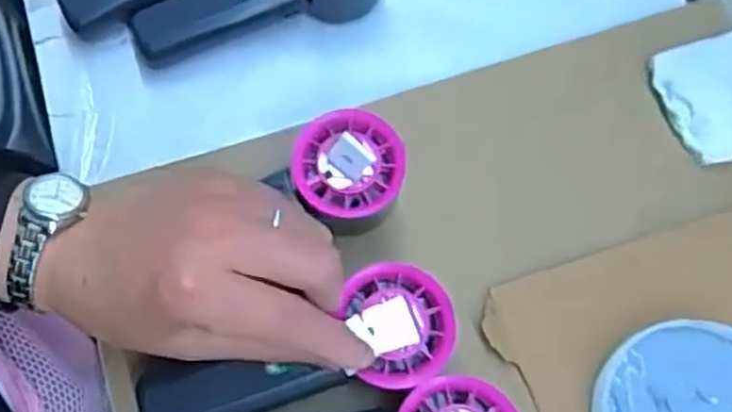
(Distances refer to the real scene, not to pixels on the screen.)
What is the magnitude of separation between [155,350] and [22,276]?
0.225 ft

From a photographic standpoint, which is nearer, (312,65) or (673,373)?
(673,373)

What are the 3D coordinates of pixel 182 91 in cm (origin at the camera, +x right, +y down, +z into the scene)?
(-11.5, -7.1, 42.6)

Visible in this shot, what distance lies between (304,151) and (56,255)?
0.436ft

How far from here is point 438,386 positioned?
13.47 inches

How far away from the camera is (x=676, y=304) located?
0.42m

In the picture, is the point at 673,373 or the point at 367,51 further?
the point at 367,51

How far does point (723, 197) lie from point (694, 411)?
0.12 meters

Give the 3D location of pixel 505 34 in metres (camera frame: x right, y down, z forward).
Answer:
(0.082, -0.107, 0.453)

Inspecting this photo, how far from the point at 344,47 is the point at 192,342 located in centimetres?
22.0

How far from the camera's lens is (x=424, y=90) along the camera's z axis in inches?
17.08

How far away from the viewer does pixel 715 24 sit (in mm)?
461

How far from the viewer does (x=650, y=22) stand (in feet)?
1.50

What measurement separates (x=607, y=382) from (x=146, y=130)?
0.29 metres

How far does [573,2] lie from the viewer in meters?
0.46

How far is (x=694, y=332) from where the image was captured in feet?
1.31

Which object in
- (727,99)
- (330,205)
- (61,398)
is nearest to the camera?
(330,205)

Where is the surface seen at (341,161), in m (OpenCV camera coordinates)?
(-0.015, -0.023, 0.361)

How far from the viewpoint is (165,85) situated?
0.43 m

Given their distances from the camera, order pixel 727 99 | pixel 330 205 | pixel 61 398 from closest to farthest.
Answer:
pixel 330 205 < pixel 61 398 < pixel 727 99

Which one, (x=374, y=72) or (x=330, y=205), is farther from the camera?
(x=374, y=72)

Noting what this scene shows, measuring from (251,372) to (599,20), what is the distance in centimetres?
30.2

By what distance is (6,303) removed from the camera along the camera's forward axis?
12.47 inches
